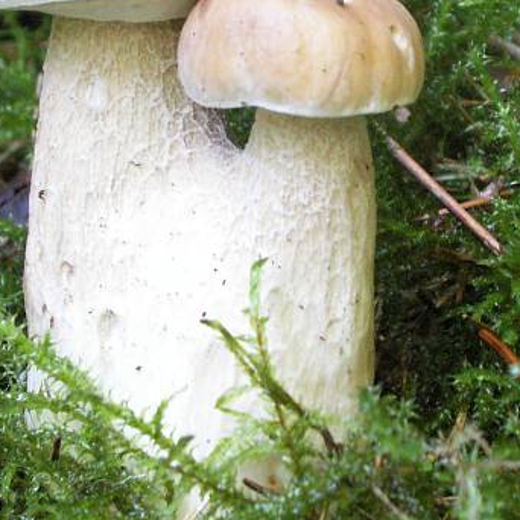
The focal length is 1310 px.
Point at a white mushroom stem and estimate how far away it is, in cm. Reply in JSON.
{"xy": [193, 234], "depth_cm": 27.1}
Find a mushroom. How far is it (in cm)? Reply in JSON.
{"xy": [120, 82], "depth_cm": 27.7}
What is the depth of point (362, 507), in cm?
24.2
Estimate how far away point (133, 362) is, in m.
0.27
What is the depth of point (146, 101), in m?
0.28
